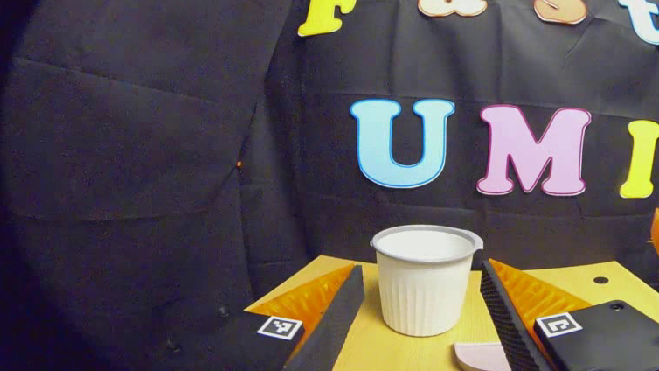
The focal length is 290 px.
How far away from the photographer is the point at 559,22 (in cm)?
50.4

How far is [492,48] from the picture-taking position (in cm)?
63.4

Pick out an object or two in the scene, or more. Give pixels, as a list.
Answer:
- dustpan [483, 360]

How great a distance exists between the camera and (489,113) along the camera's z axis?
0.676m

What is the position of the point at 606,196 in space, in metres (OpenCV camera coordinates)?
(0.782, 0.075, 0.513)

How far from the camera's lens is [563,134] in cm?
56.4

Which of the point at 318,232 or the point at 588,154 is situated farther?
the point at 318,232

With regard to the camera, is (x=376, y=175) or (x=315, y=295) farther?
(x=376, y=175)

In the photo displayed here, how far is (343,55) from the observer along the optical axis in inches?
34.09

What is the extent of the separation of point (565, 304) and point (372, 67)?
2.961 ft

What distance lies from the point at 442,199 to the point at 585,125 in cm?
50.6

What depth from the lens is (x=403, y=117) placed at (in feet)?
2.636

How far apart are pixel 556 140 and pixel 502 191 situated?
0.235 meters

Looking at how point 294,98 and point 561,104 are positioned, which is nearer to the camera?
point 561,104

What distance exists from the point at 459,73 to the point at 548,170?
429 millimetres

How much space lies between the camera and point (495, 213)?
712 millimetres

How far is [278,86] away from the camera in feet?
3.220

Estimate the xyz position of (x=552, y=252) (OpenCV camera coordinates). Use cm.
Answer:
(64.7, 26.7, 63.1)
